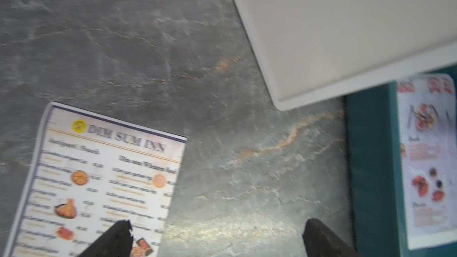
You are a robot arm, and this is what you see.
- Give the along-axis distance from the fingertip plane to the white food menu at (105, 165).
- 10 cm.
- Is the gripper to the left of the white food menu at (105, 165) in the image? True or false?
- False.
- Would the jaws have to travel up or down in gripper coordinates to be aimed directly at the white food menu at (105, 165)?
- Down.
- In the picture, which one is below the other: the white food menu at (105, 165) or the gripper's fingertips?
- The gripper's fingertips.
